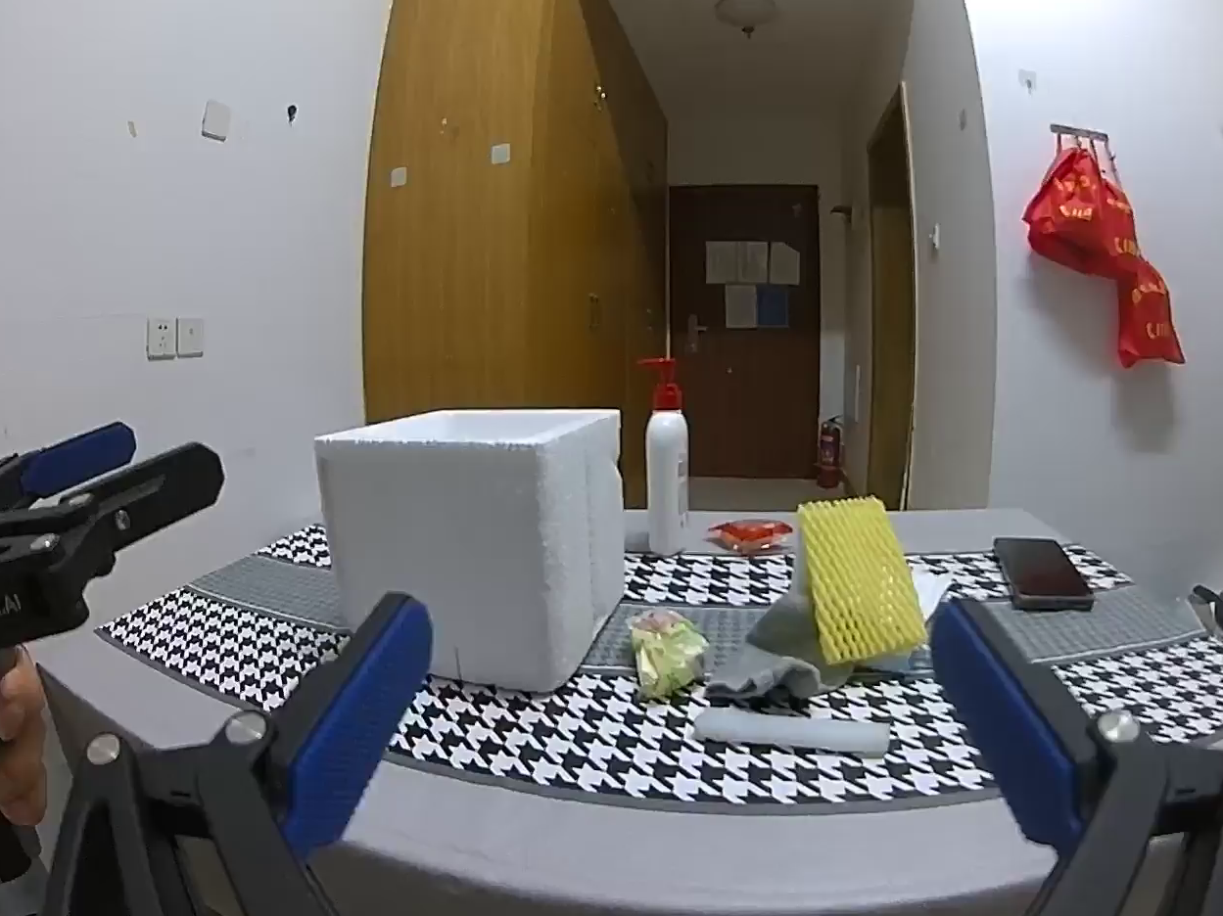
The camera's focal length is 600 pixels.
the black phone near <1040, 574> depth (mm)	468
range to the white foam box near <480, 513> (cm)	34.0
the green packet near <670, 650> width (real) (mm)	47
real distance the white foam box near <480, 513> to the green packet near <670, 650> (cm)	14.4
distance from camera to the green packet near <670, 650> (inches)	14.0
